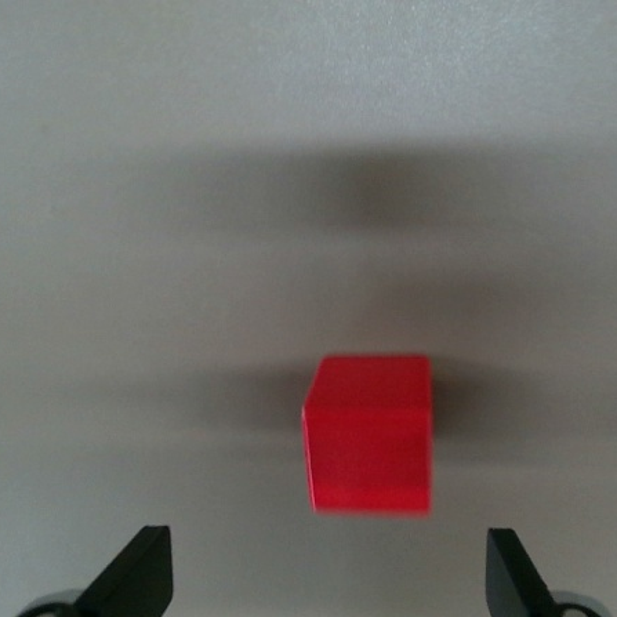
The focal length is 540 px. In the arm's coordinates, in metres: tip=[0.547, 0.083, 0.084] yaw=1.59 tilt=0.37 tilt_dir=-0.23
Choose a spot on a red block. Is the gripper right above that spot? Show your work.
Red block: at (367, 417)
Going straight down, the gripper lands at: (345, 464)
Error right in the image ≈ 0.008 m
Error up in the image ≈ 0.019 m
Image right, in the arm's axes = (cos(yaw), sin(yaw)) = (cos(1.59), sin(1.59)) = (-0.019, 1.000)
Image up, in the arm's axes = (-sin(yaw), cos(yaw)) = (-1.000, -0.019)
Move = error right × image right + error up × image up = 0.008 × (-0.019, 1.000) + 0.019 × (-1.000, -0.019) = (-0.019, 0.008) m
New position = tip + move = (0.547, 0.083) + (-0.019, 0.008) = (0.528, 0.091) m
Distance to move = √((-0.019)² + 0.008²) = 0.021 m
Lined up (within 0.02 m)? 0.021 ≥ 0.02, so no
